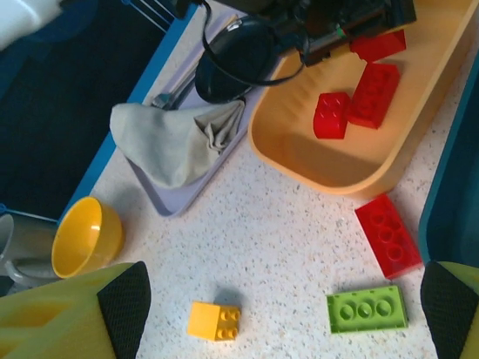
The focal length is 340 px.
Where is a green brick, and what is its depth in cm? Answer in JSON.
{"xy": [367, 308], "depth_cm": 28.3}
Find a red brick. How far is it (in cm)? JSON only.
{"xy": [389, 234], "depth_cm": 28.6}
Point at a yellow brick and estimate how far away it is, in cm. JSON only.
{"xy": [214, 321], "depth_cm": 32.9}
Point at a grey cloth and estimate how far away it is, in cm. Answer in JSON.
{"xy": [170, 137], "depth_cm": 50.4}
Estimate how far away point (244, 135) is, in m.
0.450
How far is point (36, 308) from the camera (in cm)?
7.0
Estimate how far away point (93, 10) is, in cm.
59.8
